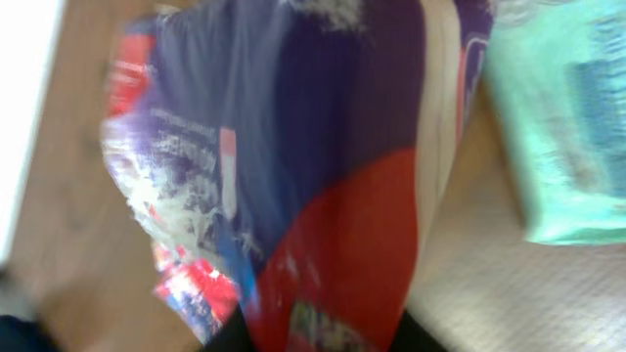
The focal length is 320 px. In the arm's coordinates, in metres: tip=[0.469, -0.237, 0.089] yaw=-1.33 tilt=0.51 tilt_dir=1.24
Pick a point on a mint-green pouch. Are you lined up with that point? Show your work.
Mint-green pouch: pixel (555, 68)
Where the gripper would land: (382, 212)
Gap right in the image ≈ 0.071 m
Gap up in the image ≈ 0.073 m
Image right, in the arm's axes = (cos(yaw), sin(yaw)) = (cos(-1.33), sin(-1.33)) = (0.238, -0.971)
Image up, in the arm's axes = (-sin(yaw), cos(yaw)) = (0.971, 0.238)
Move = gap right × image right + gap up × image up = 0.071 × (0.238, -0.971) + 0.073 × (0.971, 0.238) = (0.088, -0.052) m
Goal = tip + move = (0.469, -0.237) + (0.088, -0.052) = (0.557, -0.289) m
Distance to move = √(0.088² + (-0.052)²) = 0.102 m
Lined up (within 0.02 m)? 0.102 ≥ 0.02, so no
